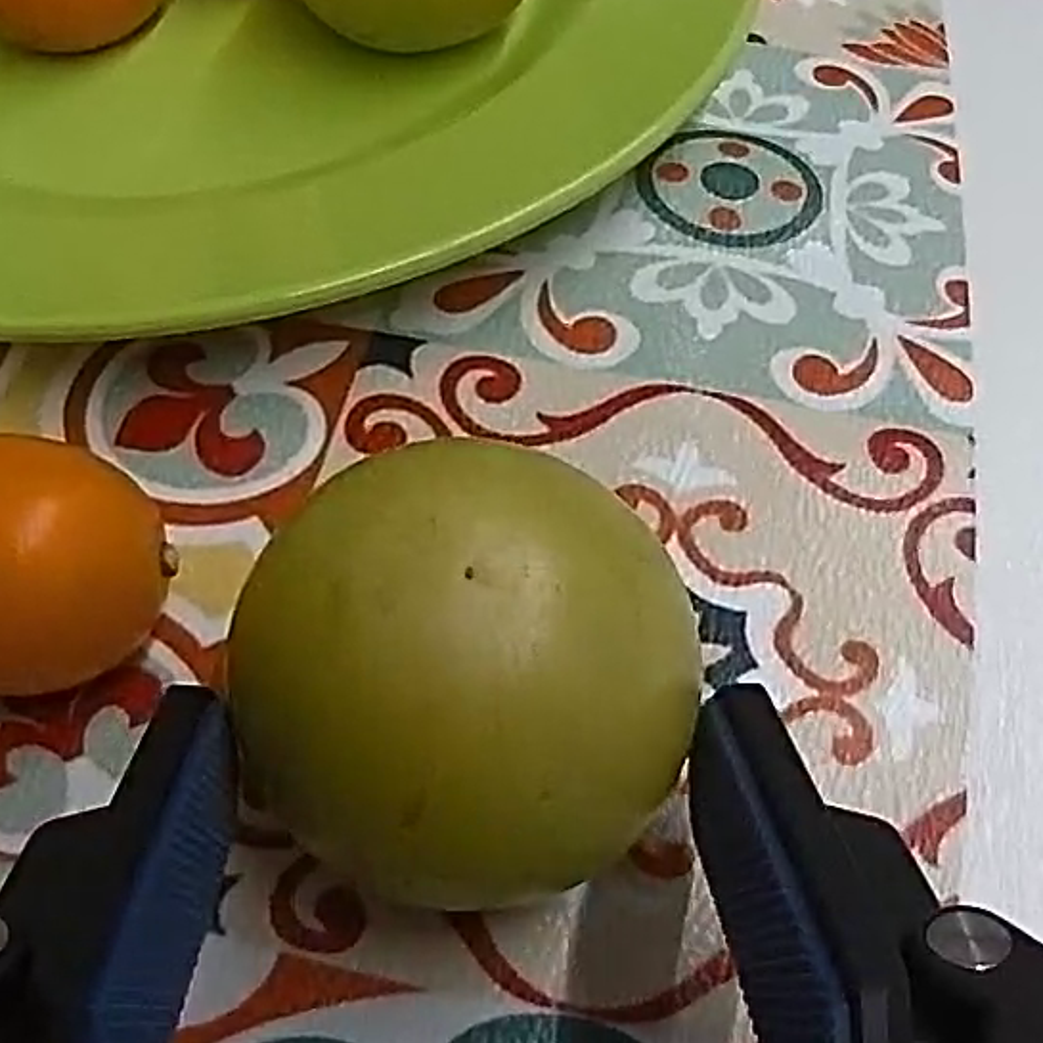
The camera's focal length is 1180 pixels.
If you had to point to where the round green plate at pixel 238,163 isn't, would you point left or right of centre?
Answer:
right
The round green plate at pixel 238,163 would fall on which page of a book spread, left or right, if the image is printed mirrored?
Answer:
right
